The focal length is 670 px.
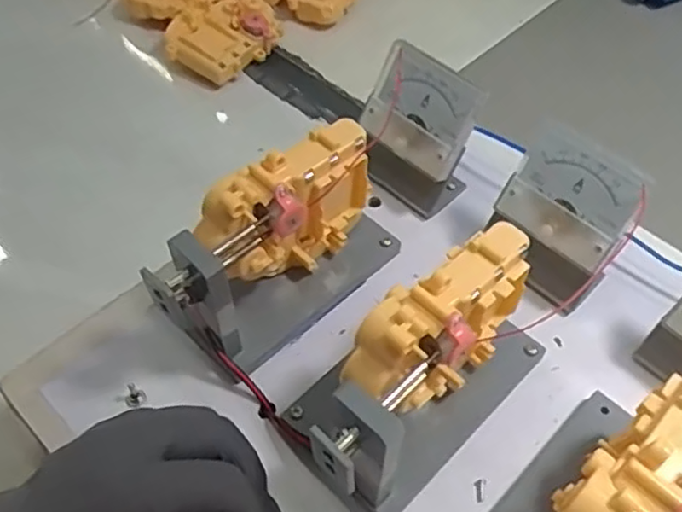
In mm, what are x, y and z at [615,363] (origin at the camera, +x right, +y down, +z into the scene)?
(143, 56, 347)

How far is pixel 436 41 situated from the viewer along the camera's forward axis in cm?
60.0

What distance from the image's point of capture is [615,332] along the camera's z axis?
1.169ft

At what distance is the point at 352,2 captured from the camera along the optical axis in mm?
612

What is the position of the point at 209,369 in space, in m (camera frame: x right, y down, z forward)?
(-0.066, 0.057, 0.334)

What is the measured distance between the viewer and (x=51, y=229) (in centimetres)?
48.9

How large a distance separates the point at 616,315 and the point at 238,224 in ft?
0.69

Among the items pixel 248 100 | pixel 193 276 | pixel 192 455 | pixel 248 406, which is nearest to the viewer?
pixel 192 455

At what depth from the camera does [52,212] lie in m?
0.49

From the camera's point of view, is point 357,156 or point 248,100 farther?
point 248,100

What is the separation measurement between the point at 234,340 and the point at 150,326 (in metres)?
0.06

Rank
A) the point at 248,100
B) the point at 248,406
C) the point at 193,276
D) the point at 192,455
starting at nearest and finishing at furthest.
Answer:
1. the point at 192,455
2. the point at 193,276
3. the point at 248,406
4. the point at 248,100

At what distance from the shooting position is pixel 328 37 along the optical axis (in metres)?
0.61

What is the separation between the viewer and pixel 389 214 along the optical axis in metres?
0.40

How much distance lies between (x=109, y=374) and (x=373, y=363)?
0.483 feet

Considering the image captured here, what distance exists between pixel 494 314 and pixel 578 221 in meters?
0.07

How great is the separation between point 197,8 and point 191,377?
358 mm

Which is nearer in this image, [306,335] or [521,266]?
[521,266]

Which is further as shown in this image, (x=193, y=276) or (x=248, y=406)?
(x=248, y=406)

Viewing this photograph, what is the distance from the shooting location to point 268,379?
334 mm

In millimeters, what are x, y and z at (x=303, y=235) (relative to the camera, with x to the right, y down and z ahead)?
(-20, -10, 344)

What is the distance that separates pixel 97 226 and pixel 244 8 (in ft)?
0.74

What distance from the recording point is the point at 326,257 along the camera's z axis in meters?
0.37
